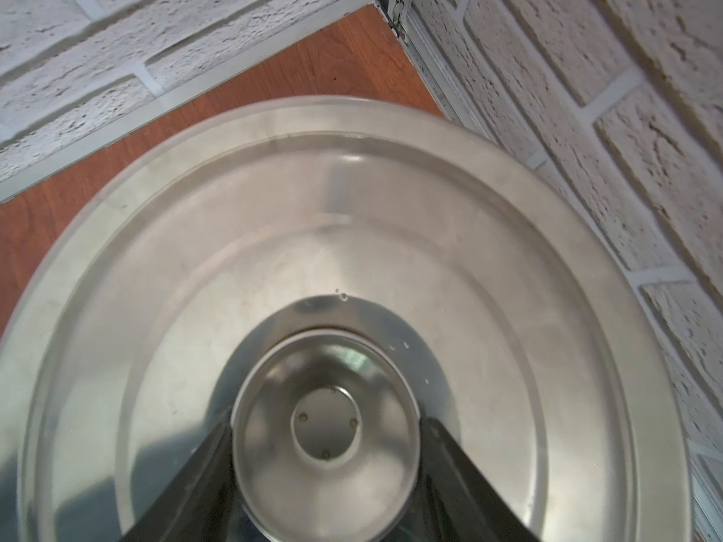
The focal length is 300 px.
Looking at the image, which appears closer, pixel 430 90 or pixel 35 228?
pixel 35 228

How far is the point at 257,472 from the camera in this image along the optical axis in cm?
9.7

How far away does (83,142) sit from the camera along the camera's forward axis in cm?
28.0

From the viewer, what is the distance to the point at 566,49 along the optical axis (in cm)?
22.7

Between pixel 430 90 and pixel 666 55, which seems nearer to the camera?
pixel 666 55

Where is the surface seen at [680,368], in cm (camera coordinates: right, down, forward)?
(24.3, 7.0, 26.6)

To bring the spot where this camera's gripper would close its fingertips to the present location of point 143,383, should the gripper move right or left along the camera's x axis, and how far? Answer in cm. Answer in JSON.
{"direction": "left", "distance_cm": 8.0}

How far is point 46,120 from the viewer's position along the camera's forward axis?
26.8cm

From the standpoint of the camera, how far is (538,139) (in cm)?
28.3

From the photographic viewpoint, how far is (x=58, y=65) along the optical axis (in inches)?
9.60

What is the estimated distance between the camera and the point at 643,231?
240 millimetres

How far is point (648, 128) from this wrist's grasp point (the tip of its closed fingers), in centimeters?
25.2

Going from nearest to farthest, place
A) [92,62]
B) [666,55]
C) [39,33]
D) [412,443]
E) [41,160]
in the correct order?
[412,443] → [666,55] → [39,33] → [92,62] → [41,160]

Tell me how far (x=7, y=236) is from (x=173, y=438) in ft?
1.063

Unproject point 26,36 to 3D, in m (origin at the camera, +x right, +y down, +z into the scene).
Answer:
(-0.276, -0.180, 0.217)

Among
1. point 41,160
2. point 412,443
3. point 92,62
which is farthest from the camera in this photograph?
point 41,160

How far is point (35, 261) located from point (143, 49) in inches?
8.62

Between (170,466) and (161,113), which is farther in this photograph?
(161,113)

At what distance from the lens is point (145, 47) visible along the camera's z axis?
0.271 metres

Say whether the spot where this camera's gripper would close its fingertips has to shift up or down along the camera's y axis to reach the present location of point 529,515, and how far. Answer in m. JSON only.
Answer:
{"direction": "down", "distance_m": 0.034}

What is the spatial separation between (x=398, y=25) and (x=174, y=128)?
0.899 ft

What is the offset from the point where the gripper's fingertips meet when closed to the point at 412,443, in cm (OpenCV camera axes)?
(2.6, 0.4, 0.9)

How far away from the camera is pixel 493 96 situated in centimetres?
30.6

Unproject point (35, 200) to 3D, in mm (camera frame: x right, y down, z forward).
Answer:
(-324, -65, 265)

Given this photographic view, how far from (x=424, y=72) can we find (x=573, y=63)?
0.175 metres

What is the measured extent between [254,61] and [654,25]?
306mm
